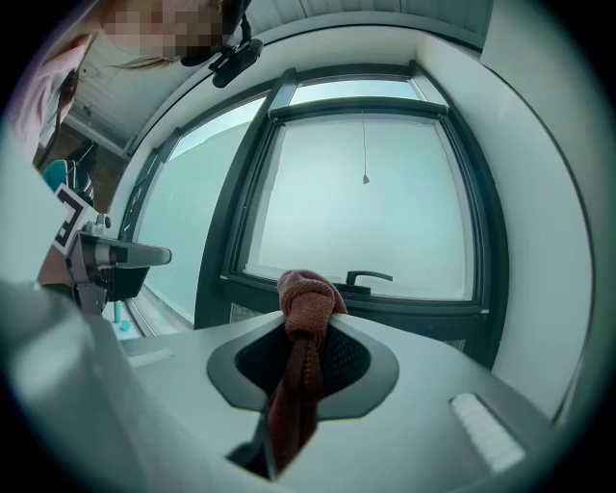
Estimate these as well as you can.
What distance is the cloth near [304, 306] from the camera at?
0.084 metres

i need the depth for the spot at [180, 314]
0.569 metres

Does the spot at [393, 236] fall at a range of less than 0.2 metres from the camera?
nope

How much distance separates the camera from the spot at [377, 304]?
0.327 metres

What is the depth value of the spot at [389, 128]?
0.495 metres

What distance is the spot at [179, 240] from the camera at?
0.679 metres

Compute the depth of the spot at [206, 249] in camera coordinates.
0.464 metres

Depth to the spot at [373, 164], please.
0.483 metres

